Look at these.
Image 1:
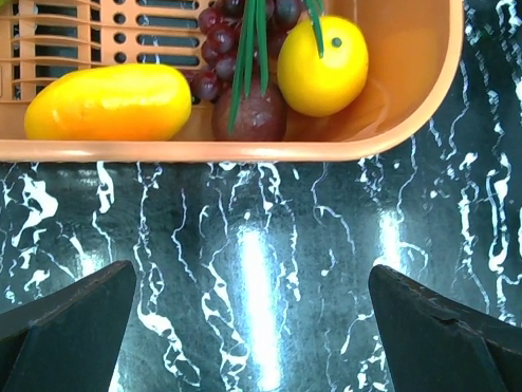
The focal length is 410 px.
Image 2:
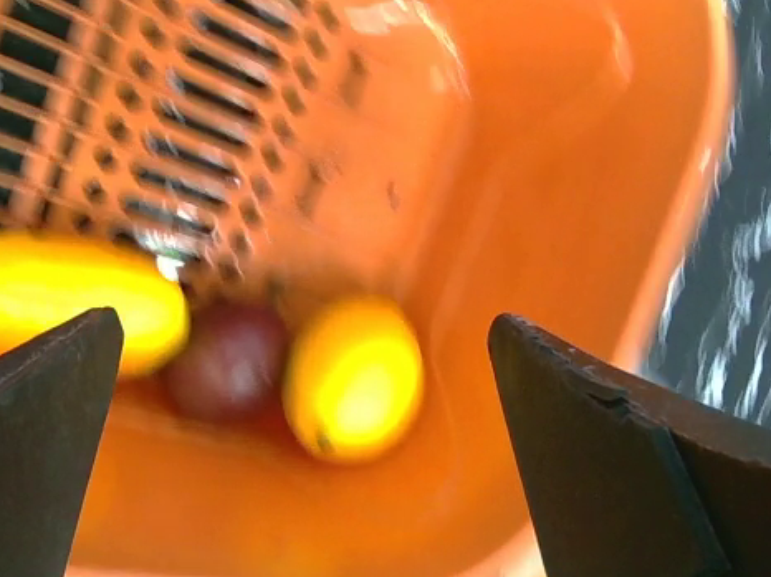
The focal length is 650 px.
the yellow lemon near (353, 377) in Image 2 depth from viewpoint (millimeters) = 299
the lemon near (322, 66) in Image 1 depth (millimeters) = 263
